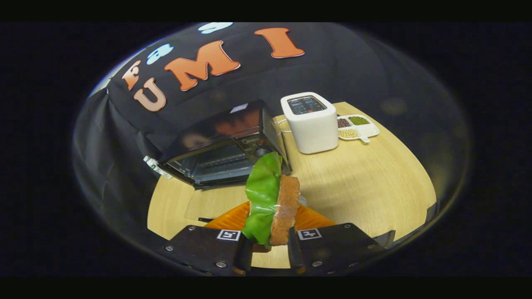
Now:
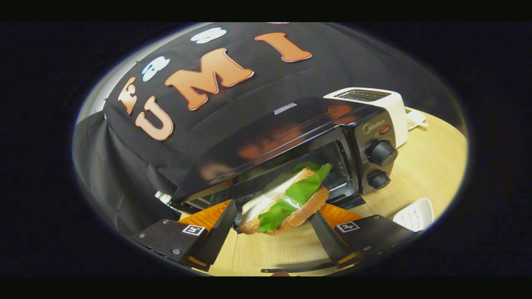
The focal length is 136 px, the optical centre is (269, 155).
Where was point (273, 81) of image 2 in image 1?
[255, 74]
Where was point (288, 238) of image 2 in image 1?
[227, 197]
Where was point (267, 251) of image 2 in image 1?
[214, 205]
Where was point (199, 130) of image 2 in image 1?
[187, 106]
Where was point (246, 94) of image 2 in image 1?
[229, 82]
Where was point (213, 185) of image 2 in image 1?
[185, 159]
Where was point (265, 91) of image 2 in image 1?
[246, 82]
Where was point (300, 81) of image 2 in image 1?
[278, 77]
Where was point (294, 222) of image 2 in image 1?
moved
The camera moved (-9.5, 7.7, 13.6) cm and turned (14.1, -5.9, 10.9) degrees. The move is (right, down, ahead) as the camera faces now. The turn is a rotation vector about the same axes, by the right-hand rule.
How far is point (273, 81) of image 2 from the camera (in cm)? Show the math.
Same point in image 1: (255, 74)
Lens distortion: too large to triangulate
Depth by eye ≈ 49.3 cm
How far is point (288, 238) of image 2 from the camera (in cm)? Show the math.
Same point in image 1: (227, 197)
Lens distortion: too large to triangulate
Depth by eye ≈ 23.6 cm
